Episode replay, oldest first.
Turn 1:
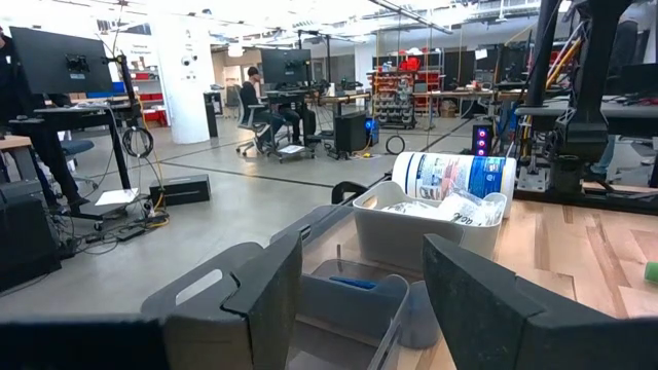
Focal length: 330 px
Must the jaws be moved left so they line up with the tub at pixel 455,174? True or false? false
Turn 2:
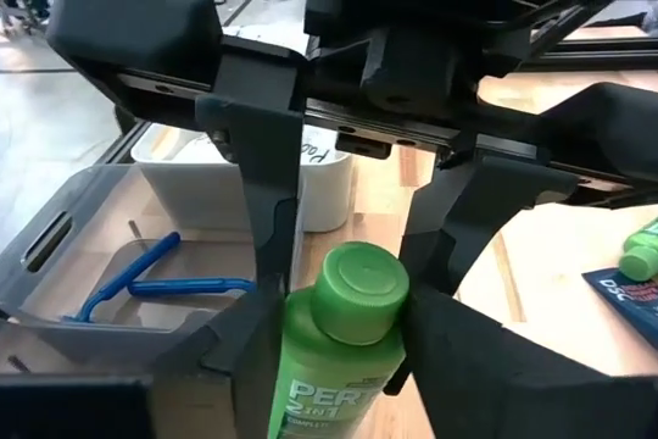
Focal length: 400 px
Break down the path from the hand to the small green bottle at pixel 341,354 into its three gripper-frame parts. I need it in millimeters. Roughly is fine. 1 mm left; 10 mm down; 13 mm back
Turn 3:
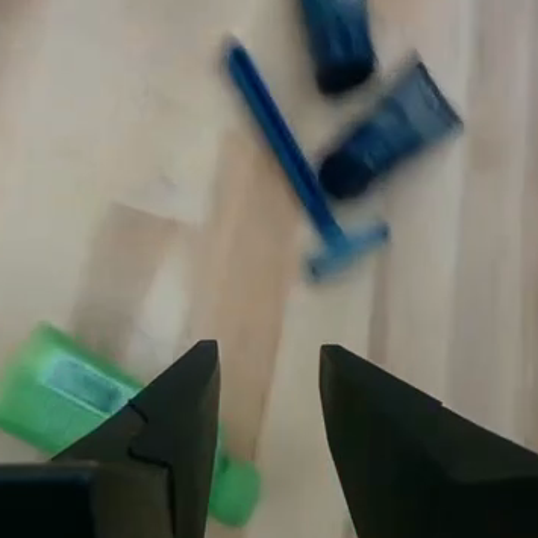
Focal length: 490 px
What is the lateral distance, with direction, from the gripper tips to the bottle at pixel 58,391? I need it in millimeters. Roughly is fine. 63 mm left
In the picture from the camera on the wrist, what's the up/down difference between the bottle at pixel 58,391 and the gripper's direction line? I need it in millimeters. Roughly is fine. 32 mm down
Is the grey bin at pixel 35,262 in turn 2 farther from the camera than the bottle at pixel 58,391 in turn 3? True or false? true
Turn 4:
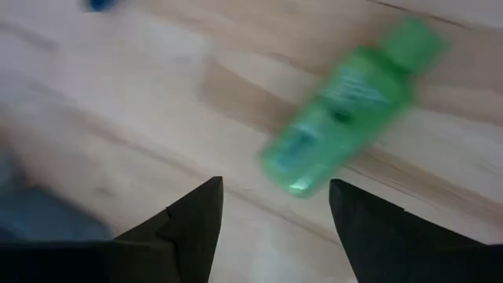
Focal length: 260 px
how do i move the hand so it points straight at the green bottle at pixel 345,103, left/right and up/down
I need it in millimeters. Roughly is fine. 30 mm right; 34 mm up
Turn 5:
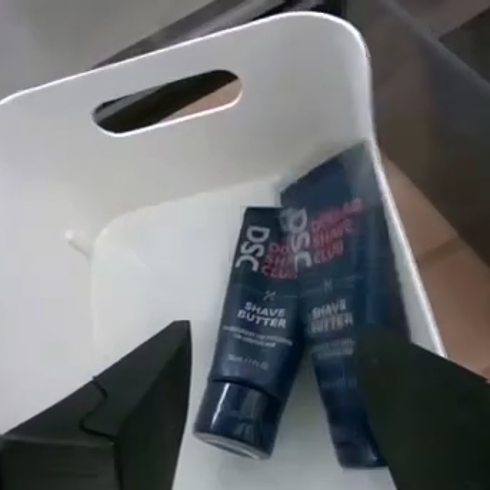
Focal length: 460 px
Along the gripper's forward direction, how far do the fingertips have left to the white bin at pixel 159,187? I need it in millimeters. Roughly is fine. 110 mm
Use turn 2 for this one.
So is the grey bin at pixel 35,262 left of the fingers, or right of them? left
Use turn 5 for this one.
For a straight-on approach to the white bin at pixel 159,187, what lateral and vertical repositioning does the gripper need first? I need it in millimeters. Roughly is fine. 43 mm left; 16 mm up
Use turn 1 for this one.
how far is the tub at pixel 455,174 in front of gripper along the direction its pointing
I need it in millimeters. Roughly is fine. 319 mm
